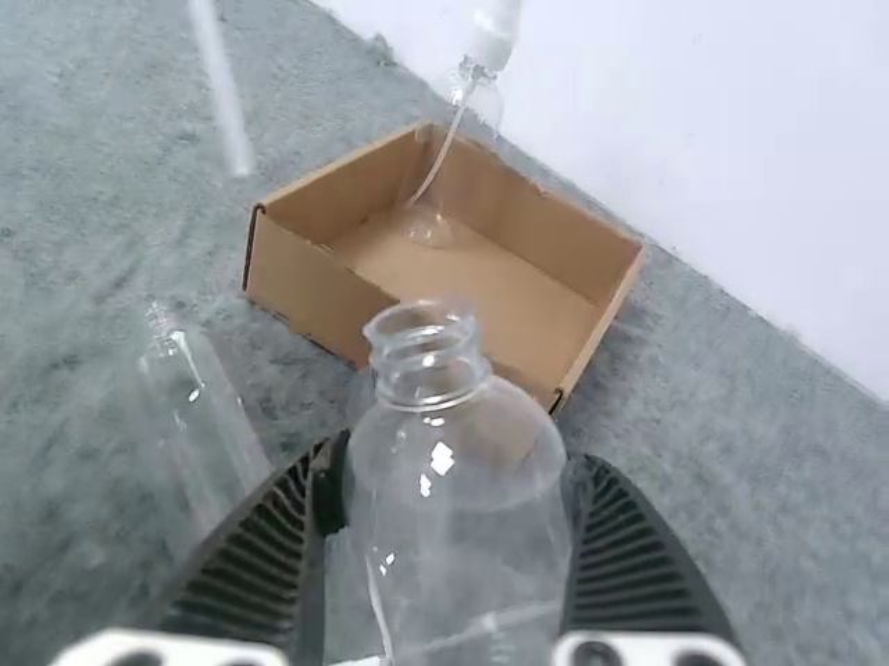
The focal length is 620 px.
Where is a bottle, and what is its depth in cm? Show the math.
Position in the image: (459, 523)
Edges: (348, 488), (559, 478)
Size in the image = √((559 - 348)² + (488 - 478)²) = 211 px
Real size ≈ 4.0 cm
Depth = focal length · real size / size in the image = 620 · 4.0 / 211 = 11.8 cm
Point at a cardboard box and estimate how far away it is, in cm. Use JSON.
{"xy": [545, 271], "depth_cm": 38.6}
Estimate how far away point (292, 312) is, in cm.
28.0
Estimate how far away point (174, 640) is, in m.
0.074
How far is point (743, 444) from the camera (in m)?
0.335
